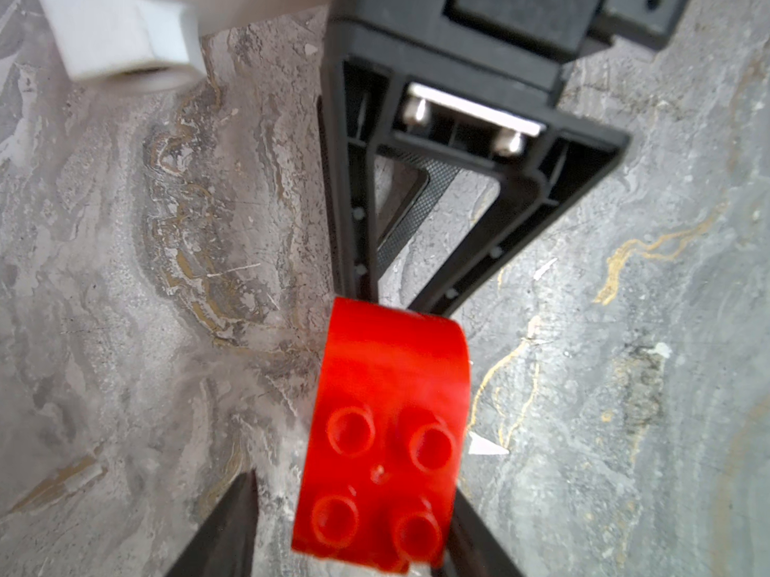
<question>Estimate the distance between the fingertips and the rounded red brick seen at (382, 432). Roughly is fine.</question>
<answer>Around 3 cm, I'd say.</answer>
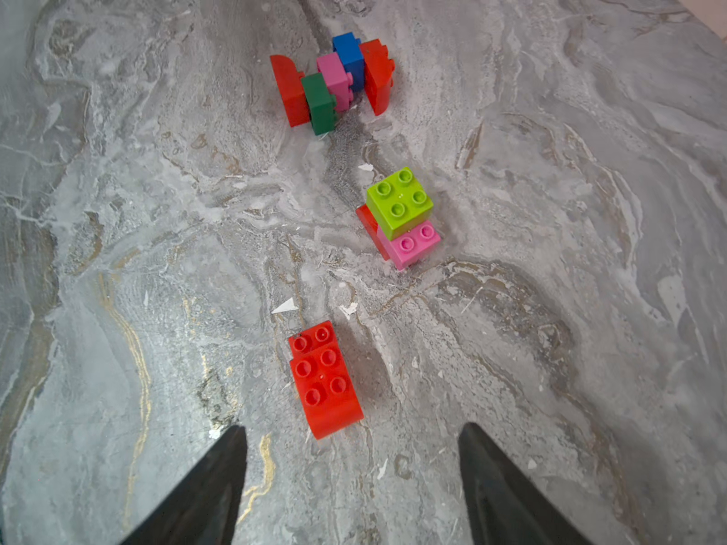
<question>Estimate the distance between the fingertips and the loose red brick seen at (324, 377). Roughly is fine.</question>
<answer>Around 9 cm, I'd say.</answer>
